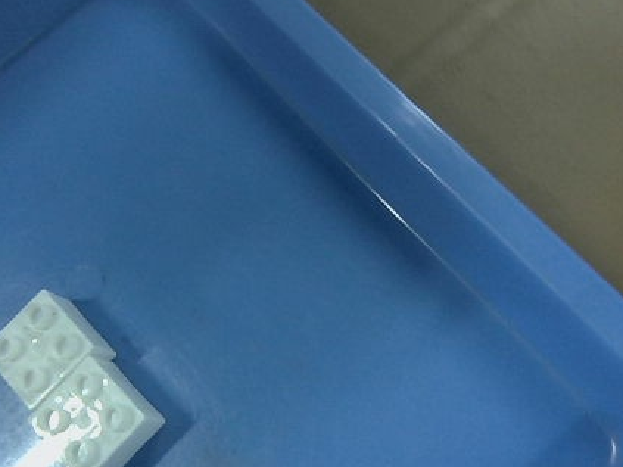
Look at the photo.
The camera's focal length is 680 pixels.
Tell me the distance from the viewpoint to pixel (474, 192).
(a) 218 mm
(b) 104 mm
a
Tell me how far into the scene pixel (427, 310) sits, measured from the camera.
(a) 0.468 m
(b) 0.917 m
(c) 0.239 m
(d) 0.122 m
c
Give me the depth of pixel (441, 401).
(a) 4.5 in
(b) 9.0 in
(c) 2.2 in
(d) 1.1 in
b
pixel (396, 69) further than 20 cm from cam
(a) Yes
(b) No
a
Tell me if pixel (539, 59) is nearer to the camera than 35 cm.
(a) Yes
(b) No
a
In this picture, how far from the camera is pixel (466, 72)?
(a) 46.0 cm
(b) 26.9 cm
b
